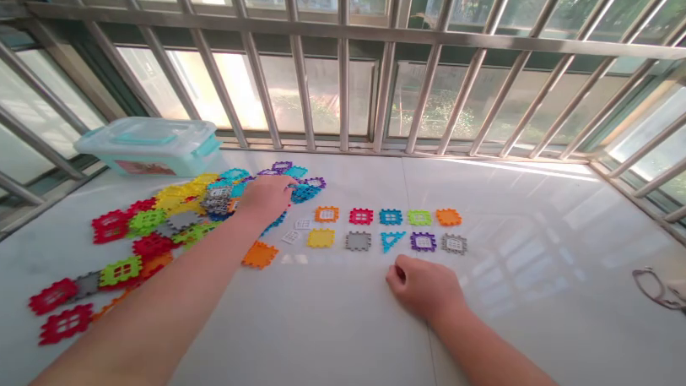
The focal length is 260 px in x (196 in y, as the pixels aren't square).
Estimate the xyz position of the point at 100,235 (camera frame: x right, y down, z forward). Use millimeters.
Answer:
(-465, 101, 607)

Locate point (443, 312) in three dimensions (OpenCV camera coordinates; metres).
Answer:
(0.153, 0.230, 0.413)

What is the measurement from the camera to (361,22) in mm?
481

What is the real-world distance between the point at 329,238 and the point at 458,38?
0.605m

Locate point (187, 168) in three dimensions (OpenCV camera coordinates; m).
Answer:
(-0.372, -0.084, 0.691)

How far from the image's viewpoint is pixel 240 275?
0.525m

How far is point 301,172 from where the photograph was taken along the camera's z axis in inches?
29.22

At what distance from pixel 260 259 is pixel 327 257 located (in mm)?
123

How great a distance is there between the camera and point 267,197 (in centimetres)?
50.8

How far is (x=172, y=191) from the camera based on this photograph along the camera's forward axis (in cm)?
67.9

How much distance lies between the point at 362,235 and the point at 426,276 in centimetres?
17.4

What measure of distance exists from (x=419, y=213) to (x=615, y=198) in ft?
2.124

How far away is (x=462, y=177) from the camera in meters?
0.870

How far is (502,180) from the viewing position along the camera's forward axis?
33.88 inches

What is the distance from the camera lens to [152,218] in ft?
2.026

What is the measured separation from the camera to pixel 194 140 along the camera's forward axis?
0.671m
